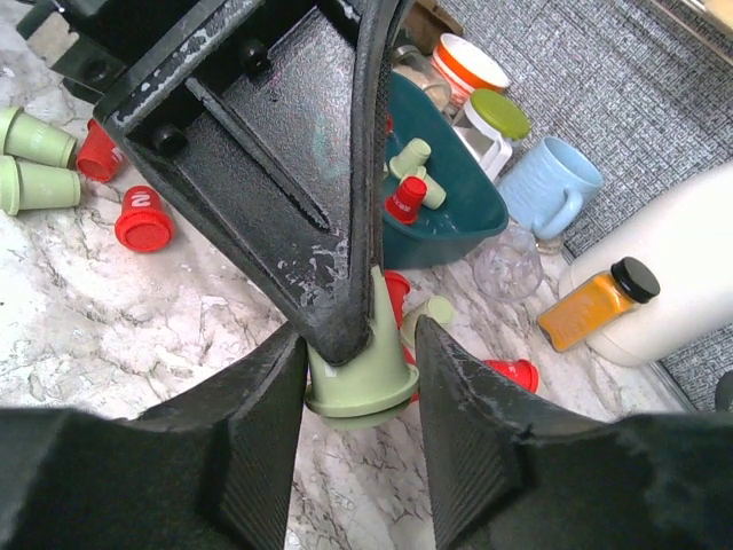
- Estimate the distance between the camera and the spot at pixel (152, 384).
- approximately 10.6 in
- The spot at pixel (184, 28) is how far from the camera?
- approximately 4.0 in
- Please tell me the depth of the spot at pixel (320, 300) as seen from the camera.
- approximately 4.8 in
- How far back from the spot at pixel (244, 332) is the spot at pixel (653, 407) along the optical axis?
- approximately 6.1 in
